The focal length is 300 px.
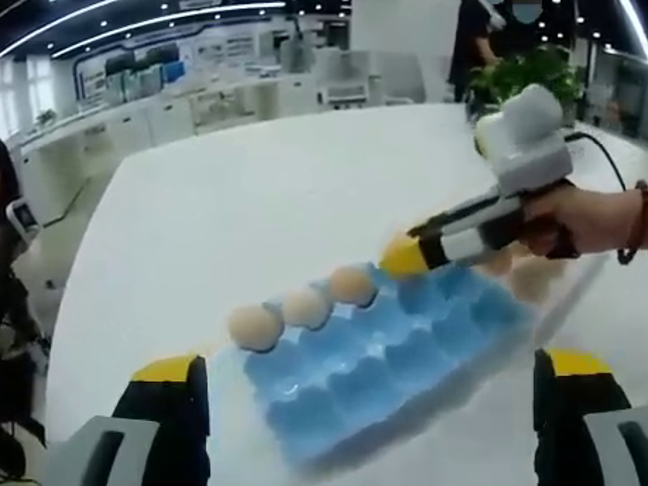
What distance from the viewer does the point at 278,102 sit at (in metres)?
2.501

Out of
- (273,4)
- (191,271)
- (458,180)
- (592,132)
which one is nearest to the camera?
(191,271)

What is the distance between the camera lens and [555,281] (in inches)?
10.31

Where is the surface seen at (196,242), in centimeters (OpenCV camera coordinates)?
(-19.0, 0.2, 42.0)

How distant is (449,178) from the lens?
551 mm

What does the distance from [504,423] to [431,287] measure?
0.491ft

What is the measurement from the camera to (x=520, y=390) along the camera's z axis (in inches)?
7.86

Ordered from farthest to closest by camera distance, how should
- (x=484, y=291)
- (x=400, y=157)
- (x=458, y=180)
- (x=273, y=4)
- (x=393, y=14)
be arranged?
(x=273, y=4), (x=393, y=14), (x=400, y=157), (x=458, y=180), (x=484, y=291)

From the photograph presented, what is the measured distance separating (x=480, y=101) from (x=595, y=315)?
0.932 m

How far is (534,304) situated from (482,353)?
0.088 m

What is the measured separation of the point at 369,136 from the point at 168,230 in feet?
1.938

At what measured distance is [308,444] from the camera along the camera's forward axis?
0.569ft

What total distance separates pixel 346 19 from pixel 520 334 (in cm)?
609.3

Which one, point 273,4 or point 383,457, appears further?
point 273,4

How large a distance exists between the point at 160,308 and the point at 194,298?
0.046 meters

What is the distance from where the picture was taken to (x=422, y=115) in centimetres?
103.2

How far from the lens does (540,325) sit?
0.249 m

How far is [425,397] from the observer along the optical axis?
0.703 feet

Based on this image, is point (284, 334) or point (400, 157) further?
point (400, 157)

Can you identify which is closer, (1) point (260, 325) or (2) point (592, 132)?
(1) point (260, 325)

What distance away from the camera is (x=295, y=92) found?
251.6 cm

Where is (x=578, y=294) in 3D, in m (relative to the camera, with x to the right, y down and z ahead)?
(0.309, 0.074, 0.270)

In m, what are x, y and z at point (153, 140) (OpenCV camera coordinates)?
(-1.489, -0.817, 2.158)
